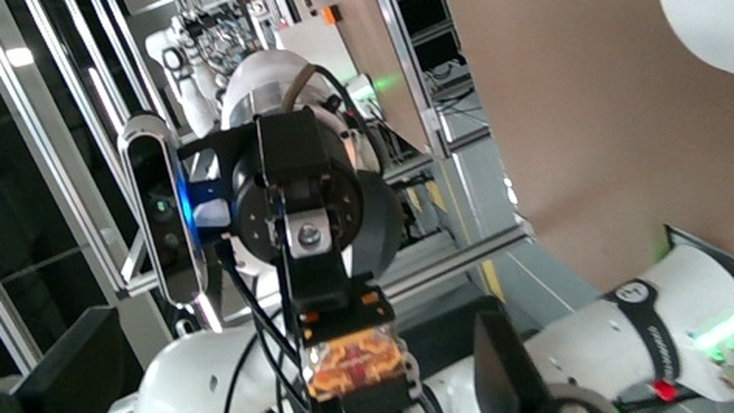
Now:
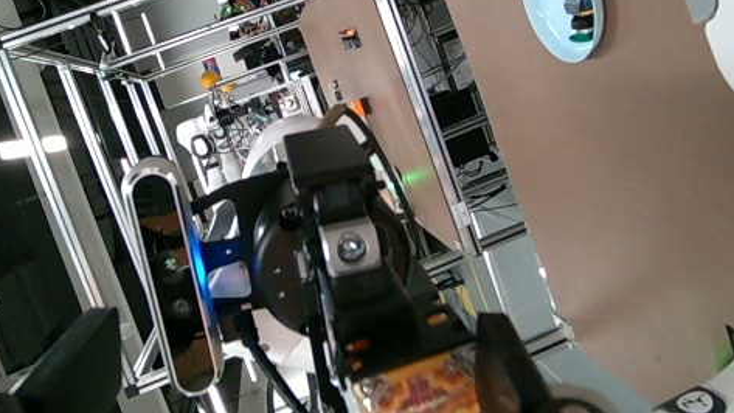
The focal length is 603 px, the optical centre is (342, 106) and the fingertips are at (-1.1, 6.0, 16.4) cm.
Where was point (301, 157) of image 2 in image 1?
[271, 150]
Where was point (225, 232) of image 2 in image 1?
[207, 173]
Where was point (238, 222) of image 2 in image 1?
[218, 166]
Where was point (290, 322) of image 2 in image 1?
[263, 257]
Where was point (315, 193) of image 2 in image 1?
[282, 187]
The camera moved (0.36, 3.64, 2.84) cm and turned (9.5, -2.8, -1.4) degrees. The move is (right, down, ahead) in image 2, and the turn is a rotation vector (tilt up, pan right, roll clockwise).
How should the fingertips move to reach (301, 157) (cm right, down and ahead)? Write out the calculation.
Match in image 1: (271, 150)
Lens distortion: small
With the camera's turn undone = (271, 150) rotated by (-9.5, 2.8, 1.4) degrees = (297, 251)
Disparity in y = 251 - 157 = 94 px
Pixels from centre = 251 - 106 = 145 px
Depth = (focal length * move down - pixels from centre * move ahead) / disparity = (603 * 3.64 - 145 * 2.84) / 94 = (2194.92 - 411.8) / 94 = 1783.12 / 94 = 19.0 cm
Right of the camera = (x - centre x) * depth / focal length = (301 - 342) * 19.0 / 603 = -1.3 cm
Down from the camera = (y - centre y) * depth / focal length = (157 - 106) * 19.0 / 603 = 1.6 cm
From the fingertips = (right, down, depth) - fingertips = (-1.3, 1.6, 19.0) - (-1.1, 6.0, 16.4) = (-0.2, -4.4, 2.6) cm
Between the fingers? no
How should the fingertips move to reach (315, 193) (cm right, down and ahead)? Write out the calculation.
Match in image 1: (282, 187)
Lens distortion: small
With the camera's turn undone = (282, 187) rotated by (-9.5, 2.8, 1.4) degrees = (307, 290)
Disparity in y = 290 - 193 = 97 px
Pixels from centre = 290 - 106 = 184 px
Depth = (focal length * move down - pixels from centre * move ahead) / disparity = (603 * 3.64 - 184 * 2.84) / 97 = (2194.92 - 522.56) / 97 = 1672.36 / 97 = 17.2 cm
Right of the camera = (x - centre x) * depth / focal length = (315 - 342) * 17.2 / 603 = -0.8 cm
Down from the camera = (y - centre y) * depth / focal length = (193 - 106) * 17.2 / 603 = 2.5 cm
From the fingertips = (right, down, depth) - fingertips = (-0.8, 2.5, 17.2) - (-1.1, 6.0, 16.4) = (0.3, -3.5, 0.8) cm
Between the fingers? no
